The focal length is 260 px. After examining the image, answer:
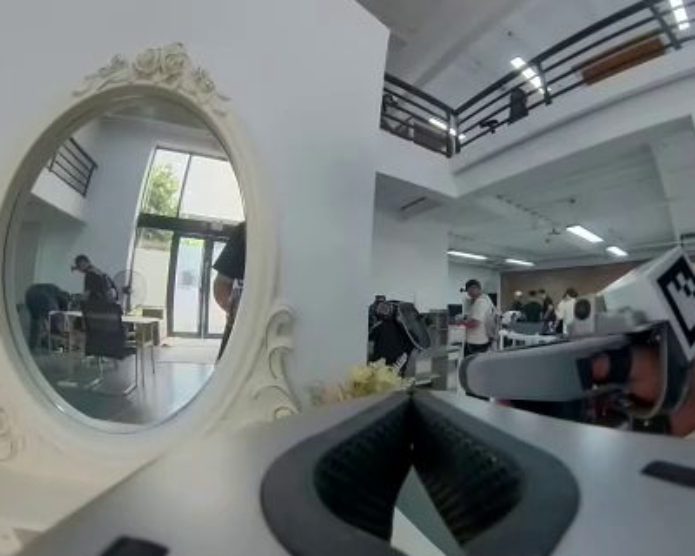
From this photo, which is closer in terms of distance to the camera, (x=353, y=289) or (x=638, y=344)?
(x=638, y=344)

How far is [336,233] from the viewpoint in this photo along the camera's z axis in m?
0.542

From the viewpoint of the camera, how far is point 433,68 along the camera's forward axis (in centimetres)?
310.1

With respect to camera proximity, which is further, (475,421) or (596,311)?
(596,311)

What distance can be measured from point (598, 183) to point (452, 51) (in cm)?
268.9

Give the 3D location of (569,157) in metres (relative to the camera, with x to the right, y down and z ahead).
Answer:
(1.849, -1.071, 1.607)

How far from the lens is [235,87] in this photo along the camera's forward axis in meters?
0.452

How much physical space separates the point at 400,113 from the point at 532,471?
3.648 m

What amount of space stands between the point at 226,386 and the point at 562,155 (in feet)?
8.569

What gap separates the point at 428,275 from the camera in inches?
166.93

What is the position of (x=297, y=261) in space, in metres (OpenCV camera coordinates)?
(-0.093, -0.030, 0.497)

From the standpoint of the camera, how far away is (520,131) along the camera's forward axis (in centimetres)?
198.2

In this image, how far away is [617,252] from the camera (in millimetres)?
3184

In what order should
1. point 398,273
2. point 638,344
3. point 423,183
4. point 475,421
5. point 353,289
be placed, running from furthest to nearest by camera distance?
1. point 398,273
2. point 423,183
3. point 353,289
4. point 638,344
5. point 475,421

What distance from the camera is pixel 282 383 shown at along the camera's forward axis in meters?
0.445

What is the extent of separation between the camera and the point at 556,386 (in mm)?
123

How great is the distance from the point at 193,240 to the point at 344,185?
1.037ft
